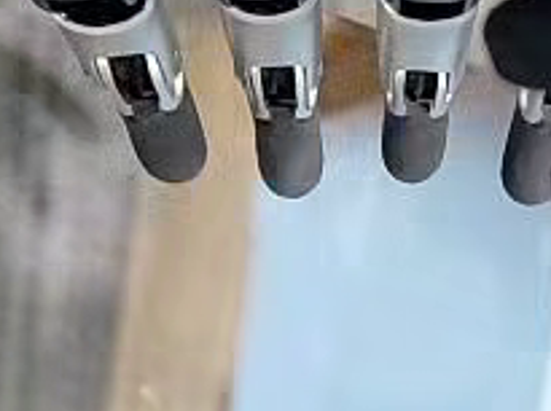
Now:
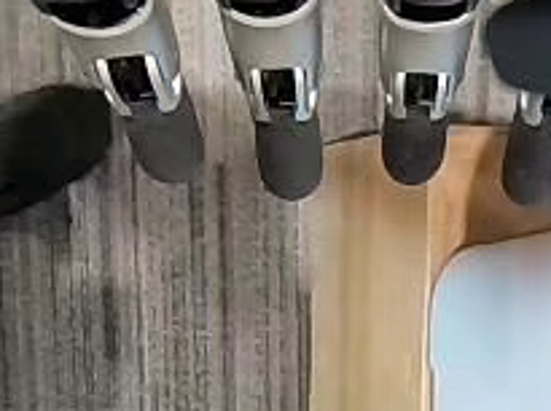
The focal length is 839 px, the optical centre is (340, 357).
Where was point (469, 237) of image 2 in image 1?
hidden
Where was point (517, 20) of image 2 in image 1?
on the gripper
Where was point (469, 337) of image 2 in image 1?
[288, 208]
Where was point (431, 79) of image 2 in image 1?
on the gripper
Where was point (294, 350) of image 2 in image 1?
[110, 233]
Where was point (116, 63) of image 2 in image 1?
on the gripper
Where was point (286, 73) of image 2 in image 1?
on the gripper
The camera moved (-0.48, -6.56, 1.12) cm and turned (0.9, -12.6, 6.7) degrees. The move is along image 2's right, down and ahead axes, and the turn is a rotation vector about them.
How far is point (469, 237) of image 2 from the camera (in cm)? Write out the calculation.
Same point in image 1: hidden, so can't triangulate
Depth by eye ≈ 47.8 cm
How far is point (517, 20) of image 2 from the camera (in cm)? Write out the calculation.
Same point in image 1: it moves with the camera, so can't triangulate
Depth by eye ≈ 6.7 cm
